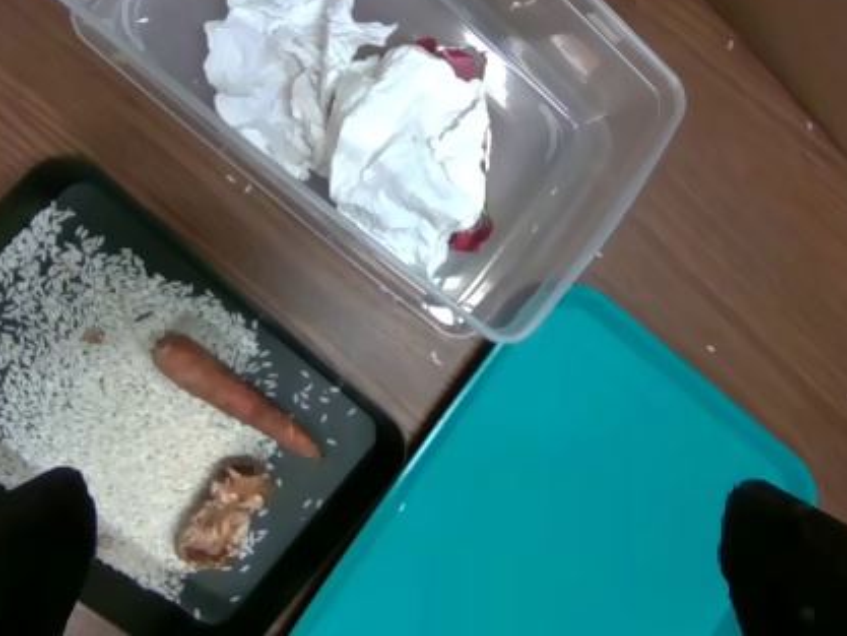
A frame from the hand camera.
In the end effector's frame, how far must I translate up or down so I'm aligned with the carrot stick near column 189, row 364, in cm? Down by 14 cm.
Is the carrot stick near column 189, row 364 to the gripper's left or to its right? Left.
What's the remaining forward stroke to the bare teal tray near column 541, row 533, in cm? 27 cm.
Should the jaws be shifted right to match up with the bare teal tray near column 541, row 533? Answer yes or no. Yes.
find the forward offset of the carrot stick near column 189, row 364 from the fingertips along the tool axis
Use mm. 250 mm.
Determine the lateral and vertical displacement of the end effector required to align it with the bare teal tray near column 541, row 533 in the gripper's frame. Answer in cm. Right by 9 cm, down by 30 cm.
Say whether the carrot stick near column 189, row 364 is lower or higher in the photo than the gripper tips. Higher.
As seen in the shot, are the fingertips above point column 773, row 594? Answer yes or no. Yes.
